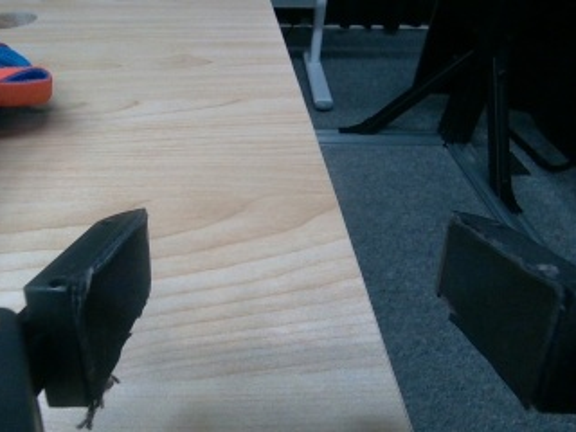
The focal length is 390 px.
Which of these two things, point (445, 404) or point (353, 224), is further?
point (353, 224)

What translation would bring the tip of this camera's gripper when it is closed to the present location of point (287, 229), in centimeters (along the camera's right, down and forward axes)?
(0.0, 0.0, 6.0)

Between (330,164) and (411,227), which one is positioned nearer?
(411,227)

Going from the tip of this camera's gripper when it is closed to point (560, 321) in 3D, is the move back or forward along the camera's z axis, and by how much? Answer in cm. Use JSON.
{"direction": "back", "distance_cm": 4.7}

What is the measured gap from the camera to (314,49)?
5.457 feet

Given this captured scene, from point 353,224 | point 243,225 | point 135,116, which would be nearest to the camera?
point 243,225

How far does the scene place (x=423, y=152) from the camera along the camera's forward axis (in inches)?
52.04

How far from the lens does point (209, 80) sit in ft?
0.898

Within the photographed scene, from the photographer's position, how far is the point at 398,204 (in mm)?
1123

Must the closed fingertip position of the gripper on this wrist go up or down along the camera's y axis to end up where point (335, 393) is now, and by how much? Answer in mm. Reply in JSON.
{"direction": "down", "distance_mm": 49}

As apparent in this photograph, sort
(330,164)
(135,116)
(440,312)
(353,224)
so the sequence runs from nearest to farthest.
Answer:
(135,116) < (440,312) < (353,224) < (330,164)

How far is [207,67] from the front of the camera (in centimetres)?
28.8

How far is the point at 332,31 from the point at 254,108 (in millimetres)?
2069

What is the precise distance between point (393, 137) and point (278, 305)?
1.302 metres

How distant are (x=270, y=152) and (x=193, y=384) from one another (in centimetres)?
13.0

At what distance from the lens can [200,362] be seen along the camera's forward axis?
12.5 cm

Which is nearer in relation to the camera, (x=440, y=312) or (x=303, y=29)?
(x=440, y=312)

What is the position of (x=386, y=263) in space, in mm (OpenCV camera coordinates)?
(233, 114, 961)

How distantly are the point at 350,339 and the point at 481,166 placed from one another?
1.289 metres

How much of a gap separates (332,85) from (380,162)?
532mm

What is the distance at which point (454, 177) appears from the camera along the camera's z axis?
1238mm

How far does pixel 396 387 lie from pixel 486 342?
2.07 inches

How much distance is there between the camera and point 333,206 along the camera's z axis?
18.6cm

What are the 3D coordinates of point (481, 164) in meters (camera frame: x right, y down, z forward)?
(0.606, -0.162, 1.283)

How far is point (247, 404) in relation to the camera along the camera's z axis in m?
0.117

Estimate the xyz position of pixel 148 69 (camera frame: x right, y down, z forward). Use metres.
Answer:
(-0.103, -0.109, 0.281)

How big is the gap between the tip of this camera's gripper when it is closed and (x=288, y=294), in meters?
0.042
